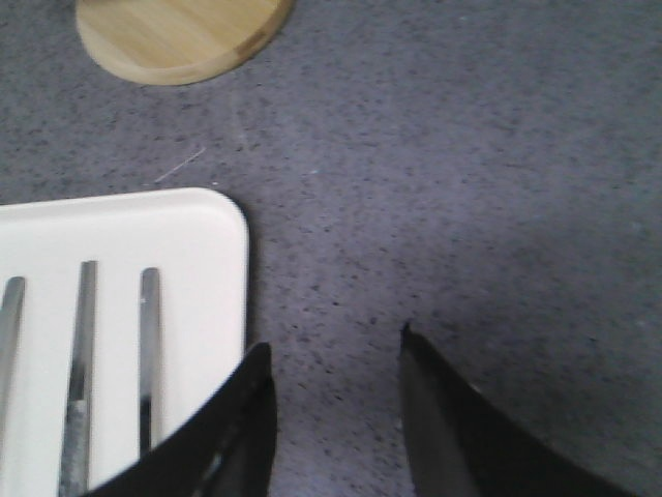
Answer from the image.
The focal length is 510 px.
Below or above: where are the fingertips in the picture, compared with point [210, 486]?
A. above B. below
A
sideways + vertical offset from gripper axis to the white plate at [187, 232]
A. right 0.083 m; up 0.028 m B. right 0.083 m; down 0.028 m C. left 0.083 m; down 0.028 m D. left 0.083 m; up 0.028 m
C
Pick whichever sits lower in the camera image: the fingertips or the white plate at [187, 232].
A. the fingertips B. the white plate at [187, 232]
A
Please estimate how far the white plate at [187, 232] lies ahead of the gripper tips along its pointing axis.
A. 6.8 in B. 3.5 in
A
